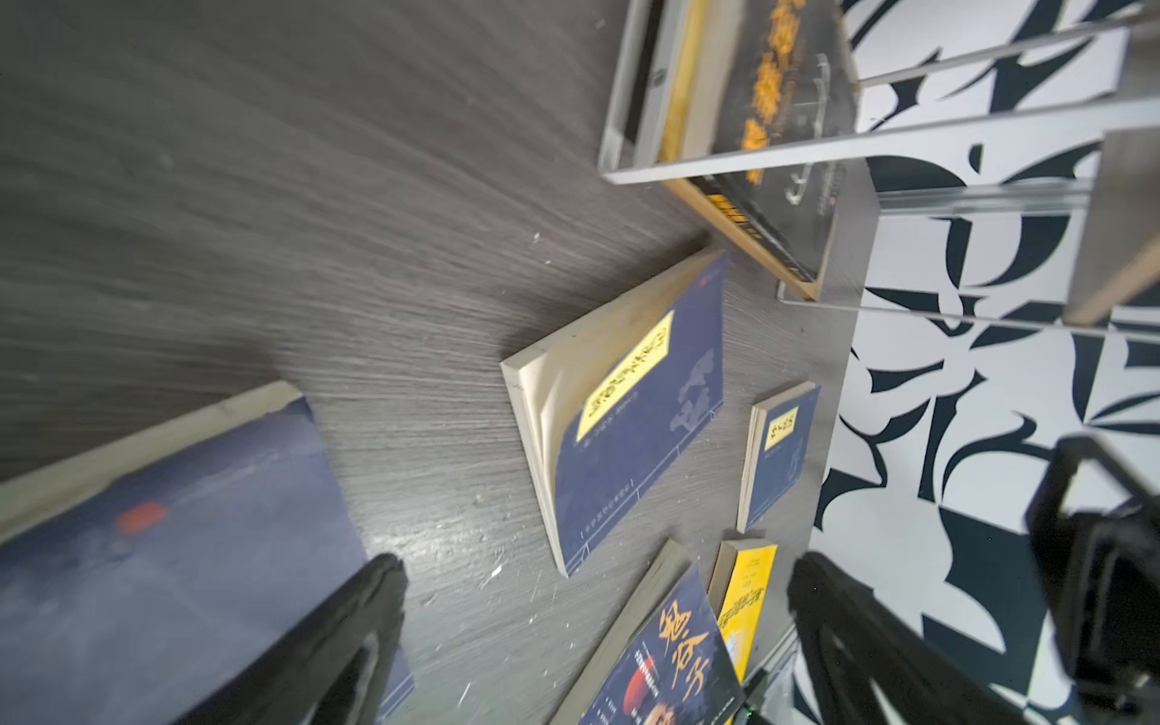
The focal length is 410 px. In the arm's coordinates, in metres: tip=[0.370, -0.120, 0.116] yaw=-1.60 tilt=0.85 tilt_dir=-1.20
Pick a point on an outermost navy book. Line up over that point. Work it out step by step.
Outermost navy book: pixel (154, 580)
Going straight down, the gripper lands at: (411, 455)
Gap right in the image ≈ -0.070 m
Gap up in the image ≈ -0.001 m
Image right, in the arm's axes = (cos(yaw), sin(yaw)) = (cos(-1.60), sin(-1.60)) = (-0.029, -1.000)
Image up, in the arm's axes = (-sin(yaw), cos(yaw)) = (1.000, -0.029)
Move = gap right * image right + gap up * image up = -0.070 * (-0.029, -1.000) + (-0.001) * (1.000, -0.029) = (0.001, 0.070) m
Target = tip + move = (0.370, -0.120) + (0.001, 0.070) = (0.371, -0.050) m
Distance to move = sqrt(0.001^2 + 0.070^2) = 0.070 m
Lined up already (within 0.02 m)? 0.070 >= 0.02, so no
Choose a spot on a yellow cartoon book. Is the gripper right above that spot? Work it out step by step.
Yellow cartoon book: pixel (743, 567)
Going straight down, the gripper lands at: (411, 455)
Gap right in the image ≈ 0.323 m
Gap up in the image ≈ -0.218 m
Image right, in the arm's axes = (cos(yaw), sin(yaw)) = (cos(-1.60), sin(-1.60)) = (-0.029, -1.000)
Image up, in the arm's axes = (-sin(yaw), cos(yaw)) = (1.000, -0.029)
Move = gap right * image right + gap up * image up = 0.323 * (-0.029, -1.000) + (-0.218) * (1.000, -0.029) = (-0.227, -0.317) m
Target = tip + move = (0.370, -0.120) + (-0.227, -0.317) = (0.143, -0.437) m
Distance to move = sqrt((-0.227)^2 + (-0.317)^2) = 0.390 m
Lined up (within 0.02 m)? 0.390 >= 0.02, so no
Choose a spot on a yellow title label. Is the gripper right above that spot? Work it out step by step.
Yellow title label: pixel (650, 351)
Going straight down, the gripper lands at: (411, 455)
Gap right in the image ≈ 0.132 m
Gap up in the image ≈ 0.024 m
Image right, in the arm's axes = (cos(yaw), sin(yaw)) = (cos(-1.60), sin(-1.60)) = (-0.029, -1.000)
Image up, in the arm's axes = (-sin(yaw), cos(yaw)) = (1.000, -0.029)
Move = gap right * image right + gap up * image up = 0.132 * (-0.029, -1.000) + 0.024 * (1.000, -0.029) = (0.020, -0.133) m
Target = tip + move = (0.370, -0.120) + (0.020, -0.133) = (0.390, -0.253) m
Distance to move = sqrt(0.020^2 + (-0.133)^2) = 0.134 m
Lined up (within 0.02 m)? 0.134 >= 0.02, so no
